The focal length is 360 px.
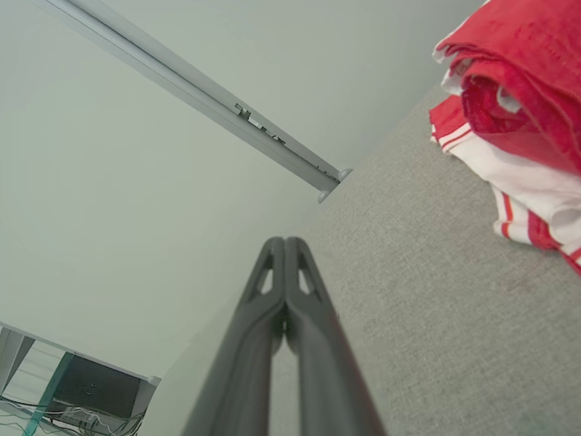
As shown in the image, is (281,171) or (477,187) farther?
(281,171)

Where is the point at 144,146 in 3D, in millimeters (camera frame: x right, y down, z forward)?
(-305, -150, 743)

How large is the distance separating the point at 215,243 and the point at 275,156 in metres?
0.29

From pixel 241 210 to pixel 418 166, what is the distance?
0.57 m

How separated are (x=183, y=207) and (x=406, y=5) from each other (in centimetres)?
60.0

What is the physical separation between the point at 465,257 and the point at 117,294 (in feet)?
3.35

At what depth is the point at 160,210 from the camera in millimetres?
837

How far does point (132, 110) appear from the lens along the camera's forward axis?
0.70 metres

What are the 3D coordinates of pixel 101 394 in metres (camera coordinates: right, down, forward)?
(-1.089, 1.016, 1.992)

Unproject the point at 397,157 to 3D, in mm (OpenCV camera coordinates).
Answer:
(107, -61, 358)

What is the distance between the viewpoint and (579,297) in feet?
0.51

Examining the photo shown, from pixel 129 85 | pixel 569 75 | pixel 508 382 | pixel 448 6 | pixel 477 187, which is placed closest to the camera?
pixel 569 75

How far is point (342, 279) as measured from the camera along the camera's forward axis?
313mm

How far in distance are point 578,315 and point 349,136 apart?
611mm

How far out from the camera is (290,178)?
0.79m

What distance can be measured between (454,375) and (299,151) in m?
0.61

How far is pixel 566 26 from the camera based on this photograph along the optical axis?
13.1cm

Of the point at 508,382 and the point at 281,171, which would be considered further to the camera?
the point at 281,171

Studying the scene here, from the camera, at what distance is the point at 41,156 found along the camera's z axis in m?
0.76

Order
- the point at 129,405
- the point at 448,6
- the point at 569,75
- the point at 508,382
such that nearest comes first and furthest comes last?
the point at 569,75 → the point at 508,382 → the point at 448,6 → the point at 129,405

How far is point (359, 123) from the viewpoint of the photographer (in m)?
0.71

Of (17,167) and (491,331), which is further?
(17,167)

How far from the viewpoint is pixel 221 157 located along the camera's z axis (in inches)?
29.76
